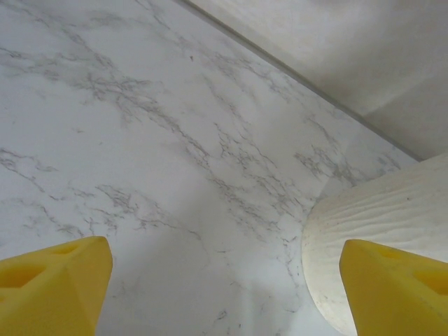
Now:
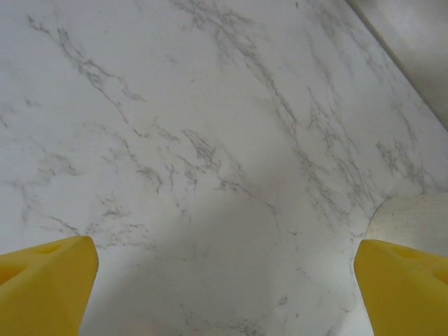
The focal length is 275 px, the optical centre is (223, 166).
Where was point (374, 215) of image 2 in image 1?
[307, 218]
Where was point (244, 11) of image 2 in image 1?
[141, 75]
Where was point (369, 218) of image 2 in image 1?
[301, 221]
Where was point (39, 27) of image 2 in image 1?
out of view
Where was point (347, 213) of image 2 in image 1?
[275, 222]
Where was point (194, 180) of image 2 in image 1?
[114, 226]
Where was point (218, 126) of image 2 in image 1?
[130, 175]
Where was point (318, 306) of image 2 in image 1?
[261, 313]
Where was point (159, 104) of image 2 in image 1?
[71, 170]
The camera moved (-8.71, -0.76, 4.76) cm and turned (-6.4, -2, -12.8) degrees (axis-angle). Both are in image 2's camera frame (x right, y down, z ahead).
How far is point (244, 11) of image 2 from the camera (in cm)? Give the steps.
Same point in image 1: (141, 75)
Lens distortion: small
With the camera's turn undone = (141, 75) rotated by (6.4, 2, 12.8) degrees = (174, 25)
Shift in x = 174 - 244 = -70 px
Pixels from centre = 174 - 223 = -49 px
Depth = (focal length * move right - pixels from centre * move ahead) / shift = (275 * (-8.71) - (-49) * 4.76) / (-70) = (-2395.25 - (-233.24)) / (-70) = -2162.01 / (-70) = 30.9 cm
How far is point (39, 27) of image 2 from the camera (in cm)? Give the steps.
Same point in image 1: out of view, so can't triangulate
Depth by eye ~ 20.1 cm
